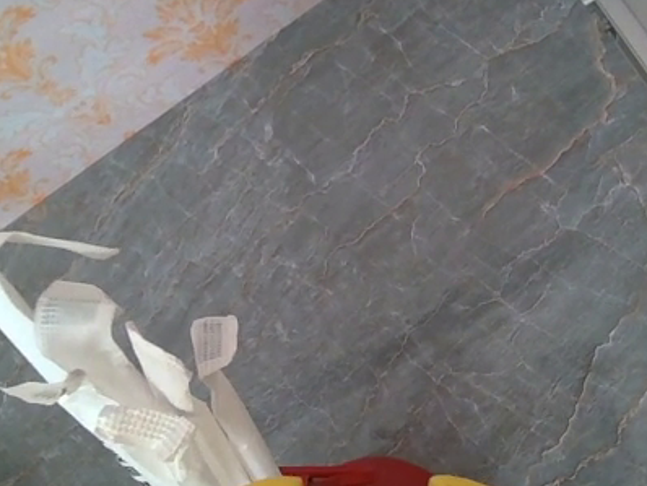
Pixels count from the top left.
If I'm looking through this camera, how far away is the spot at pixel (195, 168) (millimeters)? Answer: 343 mm
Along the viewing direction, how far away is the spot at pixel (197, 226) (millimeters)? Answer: 336 mm
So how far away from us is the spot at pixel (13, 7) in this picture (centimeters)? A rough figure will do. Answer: 27 cm
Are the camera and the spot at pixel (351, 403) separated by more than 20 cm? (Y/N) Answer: Y
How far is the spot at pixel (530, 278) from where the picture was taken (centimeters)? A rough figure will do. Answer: 27 cm
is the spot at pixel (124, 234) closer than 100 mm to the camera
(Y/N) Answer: N
